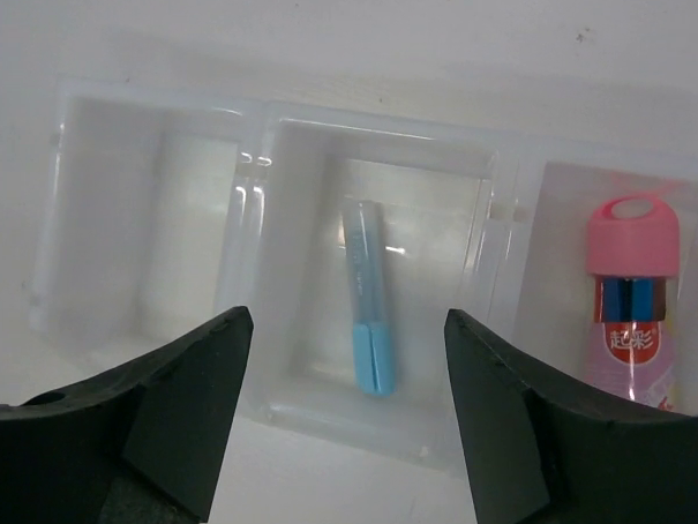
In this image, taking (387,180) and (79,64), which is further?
(79,64)

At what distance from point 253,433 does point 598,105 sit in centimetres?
29.7

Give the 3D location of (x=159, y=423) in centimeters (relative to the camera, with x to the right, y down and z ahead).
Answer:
(-3.6, 3.1, 8.7)

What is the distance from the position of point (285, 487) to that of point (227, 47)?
295 millimetres

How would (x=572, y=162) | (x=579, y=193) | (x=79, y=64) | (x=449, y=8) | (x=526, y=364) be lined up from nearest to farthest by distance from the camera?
(x=526, y=364)
(x=572, y=162)
(x=579, y=193)
(x=449, y=8)
(x=79, y=64)

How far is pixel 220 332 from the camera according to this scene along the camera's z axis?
12.1 cm

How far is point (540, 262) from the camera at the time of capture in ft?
0.85

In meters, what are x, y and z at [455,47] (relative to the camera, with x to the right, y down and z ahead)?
(0.064, -0.128, 0.268)

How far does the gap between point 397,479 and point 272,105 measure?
9.24 inches

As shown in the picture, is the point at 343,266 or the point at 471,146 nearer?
the point at 471,146

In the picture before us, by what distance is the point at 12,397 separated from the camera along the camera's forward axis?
35.0 cm

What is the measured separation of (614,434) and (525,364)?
0.05 m

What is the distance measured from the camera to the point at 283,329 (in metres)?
0.26

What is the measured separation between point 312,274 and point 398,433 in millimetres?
106

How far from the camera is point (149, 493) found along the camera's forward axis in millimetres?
82

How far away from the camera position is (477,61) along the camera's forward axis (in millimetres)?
266

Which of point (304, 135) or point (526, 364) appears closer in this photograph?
point (526, 364)

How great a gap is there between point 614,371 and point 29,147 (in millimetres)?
408

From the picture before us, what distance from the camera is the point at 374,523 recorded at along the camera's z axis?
292mm

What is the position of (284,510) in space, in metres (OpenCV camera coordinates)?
(-0.044, 0.168, 0.305)

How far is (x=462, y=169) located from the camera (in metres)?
0.25

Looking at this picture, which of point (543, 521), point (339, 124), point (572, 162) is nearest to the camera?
point (543, 521)

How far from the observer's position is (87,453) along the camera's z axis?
0.212ft
